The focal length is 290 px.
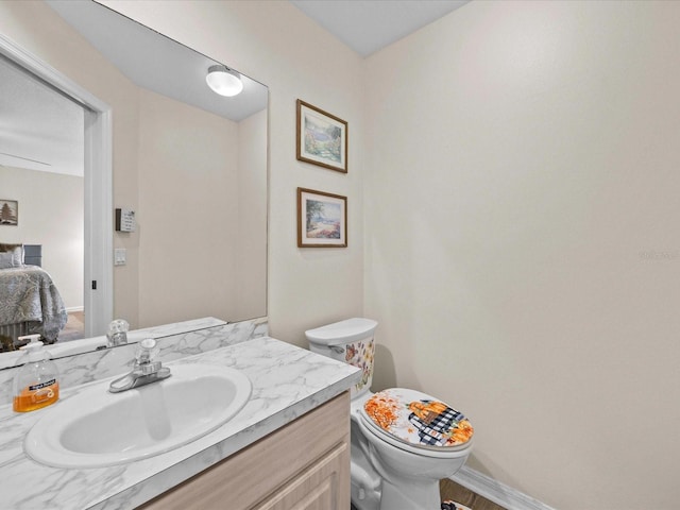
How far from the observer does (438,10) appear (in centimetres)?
151

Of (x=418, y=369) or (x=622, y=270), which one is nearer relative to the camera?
(x=622, y=270)

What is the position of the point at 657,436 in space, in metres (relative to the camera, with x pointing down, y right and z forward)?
(0.67, 1.17, 1.06)

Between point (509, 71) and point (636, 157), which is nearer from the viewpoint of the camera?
point (636, 157)

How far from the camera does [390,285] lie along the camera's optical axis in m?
1.80

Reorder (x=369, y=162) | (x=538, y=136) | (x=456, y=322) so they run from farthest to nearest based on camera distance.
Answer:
1. (x=369, y=162)
2. (x=456, y=322)
3. (x=538, y=136)

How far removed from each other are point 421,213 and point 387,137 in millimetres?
539

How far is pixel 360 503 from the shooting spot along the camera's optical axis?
1.35 meters

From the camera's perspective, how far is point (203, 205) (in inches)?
45.5

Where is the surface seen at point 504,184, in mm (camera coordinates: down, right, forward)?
(-338, 785, 1382)

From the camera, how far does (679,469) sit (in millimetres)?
1032

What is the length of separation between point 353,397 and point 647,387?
3.87ft

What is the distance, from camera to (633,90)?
3.58 ft

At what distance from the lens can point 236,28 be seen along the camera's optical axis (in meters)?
1.26

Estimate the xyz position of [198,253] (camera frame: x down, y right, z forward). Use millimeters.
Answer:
(-6, -561, 1142)

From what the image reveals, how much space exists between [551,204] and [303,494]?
1422mm

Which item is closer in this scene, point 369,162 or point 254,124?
point 254,124

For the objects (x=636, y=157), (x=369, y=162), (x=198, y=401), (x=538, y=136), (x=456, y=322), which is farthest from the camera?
(x=369, y=162)

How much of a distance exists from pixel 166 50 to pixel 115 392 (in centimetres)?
116

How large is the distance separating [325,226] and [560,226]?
111cm

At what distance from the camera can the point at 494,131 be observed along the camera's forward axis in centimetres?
141

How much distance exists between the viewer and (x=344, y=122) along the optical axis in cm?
175

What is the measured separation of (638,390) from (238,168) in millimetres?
1818
